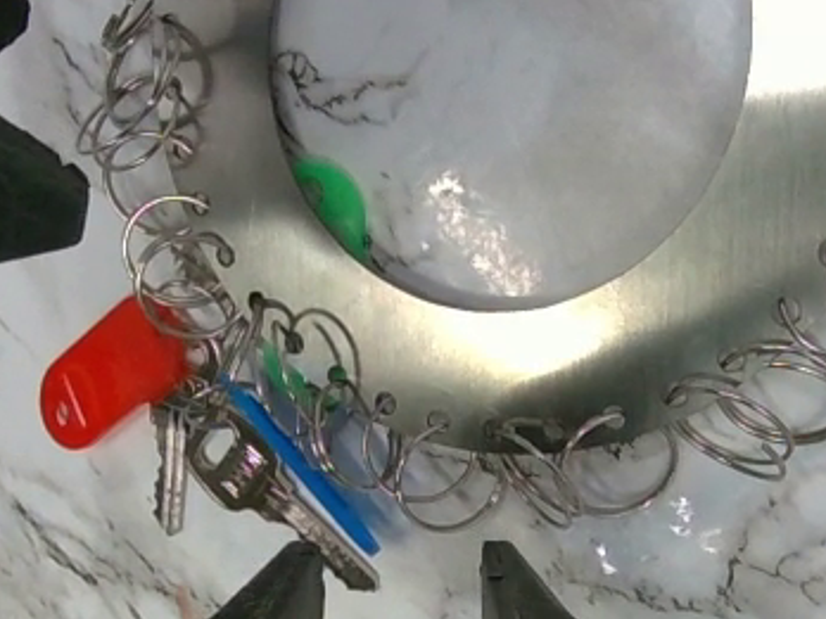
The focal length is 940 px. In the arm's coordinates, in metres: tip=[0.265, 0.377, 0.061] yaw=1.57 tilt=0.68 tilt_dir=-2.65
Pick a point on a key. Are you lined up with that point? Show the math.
Key: pixel (169, 420)
Spot straight below the gripper: (487, 477)
Offset right in the picture ≈ -0.076 m
Offset up in the picture ≈ 0.006 m
Picture right, in the arm's axes = (cos(yaw), sin(yaw)) = (cos(1.57), sin(1.57)) = (0.001, 1.000)
Picture up, in the arm's axes = (-sin(yaw), cos(yaw)) = (-1.000, 0.001)
Move = offset right * picture right + offset up * picture up = -0.076 * (0.001, 1.000) + 0.006 * (-1.000, 0.001) = (-0.006, -0.076) m
Goal = tip + move = (0.265, 0.377) + (-0.006, -0.076) = (0.259, 0.301) m
Length of the move = sqrt((-0.006)^2 + (-0.076)^2) = 0.076 m
Lined up (within 0.02 m)? 0.076 >= 0.02, so no
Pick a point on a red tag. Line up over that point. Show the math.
Red tag: pixel (122, 368)
Spot straight below the gripper: (487, 477)
Offset right in the picture ≈ -0.085 m
Offset up in the picture ≈ 0.018 m
Picture right, in the arm's axes = (cos(yaw), sin(yaw)) = (cos(1.57), sin(1.57)) = (0.001, 1.000)
Picture up, in the arm's axes = (-sin(yaw), cos(yaw)) = (-1.000, 0.001)
Move = offset right * picture right + offset up * picture up = -0.085 * (0.001, 1.000) + 0.018 * (-1.000, 0.001) = (-0.018, -0.085) m
Goal = tip + move = (0.265, 0.377) + (-0.018, -0.085) = (0.247, 0.292) m
Length of the move = sqrt((-0.018)^2 + (-0.085)^2) = 0.087 m
Lined up before the move (within 0.02 m)? 0.087 >= 0.02, so no
